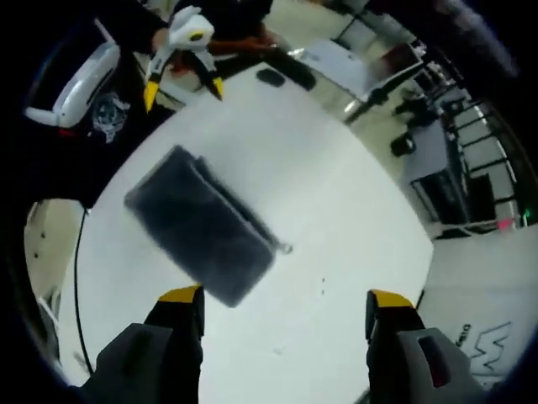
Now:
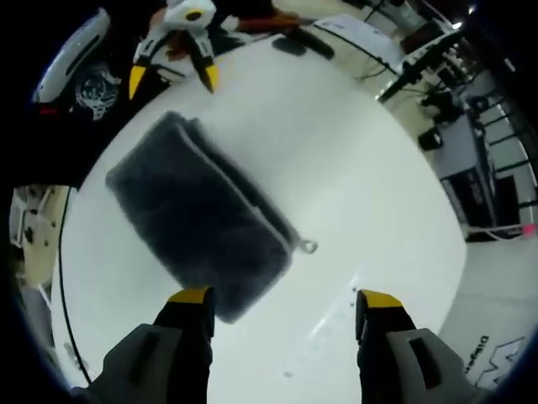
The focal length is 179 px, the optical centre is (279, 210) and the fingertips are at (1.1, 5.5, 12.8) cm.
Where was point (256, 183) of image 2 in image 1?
[247, 201]
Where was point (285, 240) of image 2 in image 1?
[269, 245]
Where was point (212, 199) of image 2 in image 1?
[216, 217]
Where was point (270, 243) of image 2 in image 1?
[259, 249]
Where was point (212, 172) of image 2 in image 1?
[215, 197]
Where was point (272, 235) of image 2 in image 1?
[260, 242]
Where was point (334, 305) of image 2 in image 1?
[312, 295]
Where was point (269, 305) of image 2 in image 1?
[258, 295]
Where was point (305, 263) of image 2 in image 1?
[285, 261]
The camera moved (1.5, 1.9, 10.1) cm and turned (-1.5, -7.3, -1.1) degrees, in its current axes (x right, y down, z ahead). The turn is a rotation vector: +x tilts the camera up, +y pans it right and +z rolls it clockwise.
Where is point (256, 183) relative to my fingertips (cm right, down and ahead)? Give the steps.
Same point in image 1: (247, 201)
Lens distortion: too large to triangulate
Estimated depth: about 28.3 cm
Right of the camera = (x - centre x) * depth / focal length = (256 - 279) * 28.3 / 179 = -3.6 cm
Down from the camera = (y - centre y) * depth / focal length = (183 - 210) * 28.3 / 179 = -4.3 cm
From the fingertips = (right, down, depth) - fingertips = (-3.6, -4.3, 28.3) - (1.1, 5.5, 12.8) = (-4.7, -9.8, 15.5) cm
Between the fingers? no
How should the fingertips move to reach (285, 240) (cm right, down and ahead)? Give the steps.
Same point in image 1: (269, 245)
Lens distortion: small
Without the rotation = (269, 245) rotated by (1.5, 7.3, 1.1) degrees = (291, 240)
Parallax in x = 291 - 285 = 6 px, too small to triangulate
Estimated depth: about 24.9 cm
Right of the camera = (x - centre x) * depth / focal length = (285 - 279) * 24.9 / 179 = 0.8 cm
Down from the camera = (y - centre y) * depth / focal length = (240 - 210) * 24.9 / 179 = 4.2 cm
From the fingertips = (right, down, depth) - fingertips = (0.8, 4.2, 24.9) - (1.1, 5.5, 12.8) = (-0.3, -1.3, 12.1) cm
Between the fingers? no
